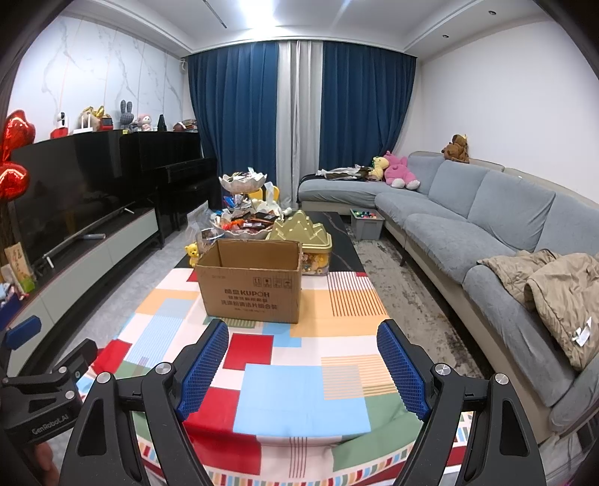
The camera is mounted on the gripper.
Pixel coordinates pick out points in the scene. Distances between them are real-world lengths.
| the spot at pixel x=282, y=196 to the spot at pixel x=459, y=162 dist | 7 feet |
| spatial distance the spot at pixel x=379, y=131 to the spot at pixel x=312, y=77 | 4 feet |
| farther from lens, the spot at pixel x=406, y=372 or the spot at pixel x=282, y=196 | The spot at pixel x=282, y=196 |
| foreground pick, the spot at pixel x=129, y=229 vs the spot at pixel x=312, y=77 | The spot at pixel x=129, y=229 |
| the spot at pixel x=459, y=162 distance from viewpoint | 5 feet |
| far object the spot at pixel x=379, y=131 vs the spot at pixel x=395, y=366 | The spot at pixel x=379, y=131 |
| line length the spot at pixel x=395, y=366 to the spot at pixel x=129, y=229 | 6 feet |
